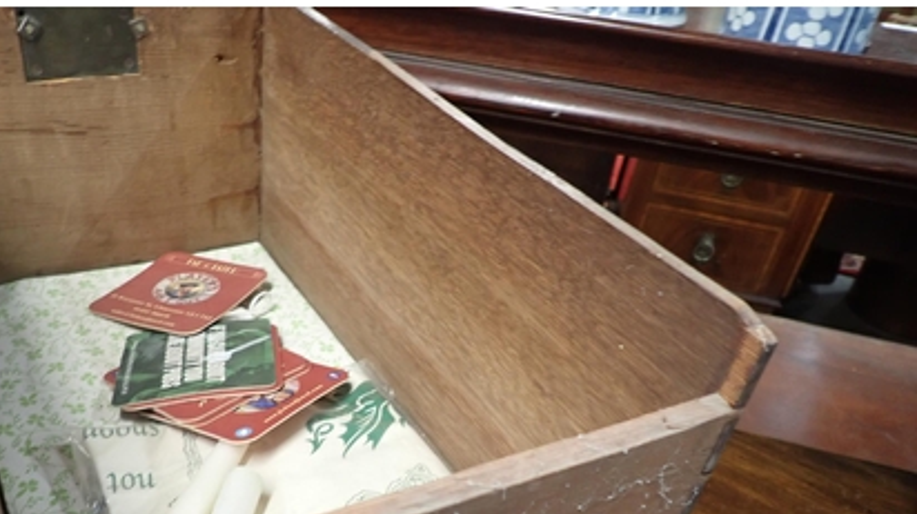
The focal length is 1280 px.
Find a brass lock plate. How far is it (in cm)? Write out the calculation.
Location: (79, 43)
Endpoints: (21, 43), (145, 34)
Apparent span = √((145 - 21)² + (43 - 34)²) = 124 px
True span ≈ 7.0 cm
Depth = focal length × true span / apparent span = 1280 × 7.0 / 124 = 72.3 cm
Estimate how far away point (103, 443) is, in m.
0.655
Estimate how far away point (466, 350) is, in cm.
61.5
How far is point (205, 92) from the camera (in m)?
0.756
